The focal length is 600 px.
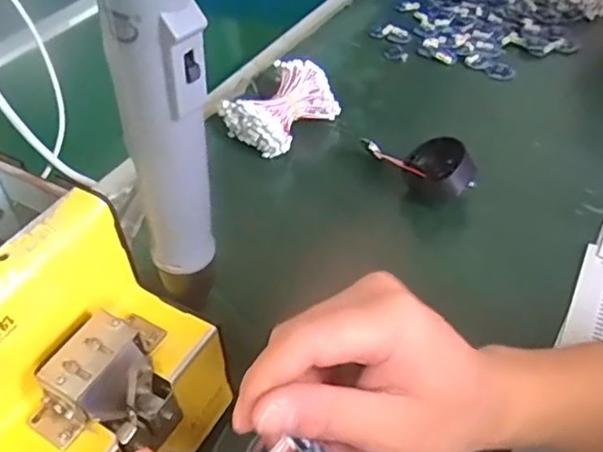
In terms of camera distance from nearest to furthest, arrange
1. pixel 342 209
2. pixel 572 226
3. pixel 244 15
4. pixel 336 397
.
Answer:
pixel 336 397
pixel 572 226
pixel 342 209
pixel 244 15

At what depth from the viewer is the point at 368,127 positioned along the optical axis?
1.997 ft

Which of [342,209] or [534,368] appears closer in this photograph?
[534,368]

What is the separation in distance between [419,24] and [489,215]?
33.2 cm

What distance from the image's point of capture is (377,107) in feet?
2.05

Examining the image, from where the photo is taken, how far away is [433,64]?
675 mm

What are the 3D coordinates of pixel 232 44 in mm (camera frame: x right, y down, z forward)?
(-132, -347, 1142)

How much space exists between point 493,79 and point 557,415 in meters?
0.45

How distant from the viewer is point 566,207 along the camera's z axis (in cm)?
49.8

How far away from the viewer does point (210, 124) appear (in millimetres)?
568

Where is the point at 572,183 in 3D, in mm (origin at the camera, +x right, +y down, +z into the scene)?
(225, -35, 513)

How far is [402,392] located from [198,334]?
0.12 metres

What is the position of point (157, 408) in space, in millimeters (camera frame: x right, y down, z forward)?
(-71, 90, 293)

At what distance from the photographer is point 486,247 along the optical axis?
506 millimetres

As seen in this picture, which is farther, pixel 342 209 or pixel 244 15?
pixel 244 15

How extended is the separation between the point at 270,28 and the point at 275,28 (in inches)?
0.40

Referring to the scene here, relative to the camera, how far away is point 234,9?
110.0cm

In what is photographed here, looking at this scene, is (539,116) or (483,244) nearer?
(483,244)

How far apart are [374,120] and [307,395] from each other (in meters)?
0.43

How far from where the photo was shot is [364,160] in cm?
54.2

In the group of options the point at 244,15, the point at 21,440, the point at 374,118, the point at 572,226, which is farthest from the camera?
the point at 244,15

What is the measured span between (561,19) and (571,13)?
0.64 inches

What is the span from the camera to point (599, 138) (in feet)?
1.83
